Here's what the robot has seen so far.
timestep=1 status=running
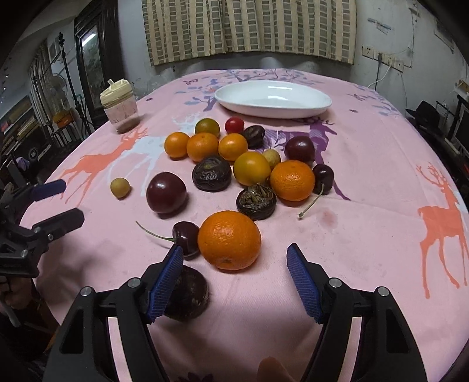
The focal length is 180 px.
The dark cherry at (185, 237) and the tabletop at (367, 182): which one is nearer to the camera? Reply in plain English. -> Going with the dark cherry.
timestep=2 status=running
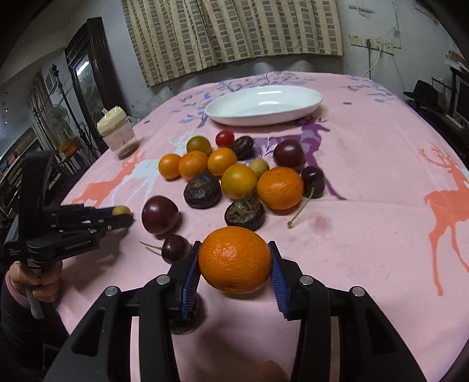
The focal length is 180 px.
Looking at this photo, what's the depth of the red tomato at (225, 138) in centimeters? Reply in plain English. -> Looks like 26.8 centimetres.
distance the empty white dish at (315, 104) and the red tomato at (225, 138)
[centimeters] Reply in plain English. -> roughly 17.2 centimetres
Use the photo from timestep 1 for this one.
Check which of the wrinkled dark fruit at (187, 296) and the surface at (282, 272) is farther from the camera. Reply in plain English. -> The surface at (282, 272), by depth.
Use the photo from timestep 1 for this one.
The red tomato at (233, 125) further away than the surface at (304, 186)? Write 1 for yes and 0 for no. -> 1
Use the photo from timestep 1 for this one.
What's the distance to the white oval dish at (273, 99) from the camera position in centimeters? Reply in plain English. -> About 37.2 centimetres from the camera.
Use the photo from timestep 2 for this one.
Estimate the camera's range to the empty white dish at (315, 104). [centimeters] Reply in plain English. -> Roughly 26.4 centimetres.
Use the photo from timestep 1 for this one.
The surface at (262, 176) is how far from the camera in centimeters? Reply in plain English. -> Looks like 17.3 centimetres.
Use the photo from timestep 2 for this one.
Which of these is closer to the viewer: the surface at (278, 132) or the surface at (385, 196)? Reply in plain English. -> The surface at (385, 196) is the nearer one.
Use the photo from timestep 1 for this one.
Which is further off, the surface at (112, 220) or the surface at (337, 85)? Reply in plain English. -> My answer is the surface at (337, 85).
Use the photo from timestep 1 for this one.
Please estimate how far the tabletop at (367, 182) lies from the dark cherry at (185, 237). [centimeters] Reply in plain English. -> Estimated: 21.4 centimetres.
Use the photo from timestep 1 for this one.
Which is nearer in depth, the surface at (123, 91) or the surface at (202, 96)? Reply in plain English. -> Closer: the surface at (123, 91)
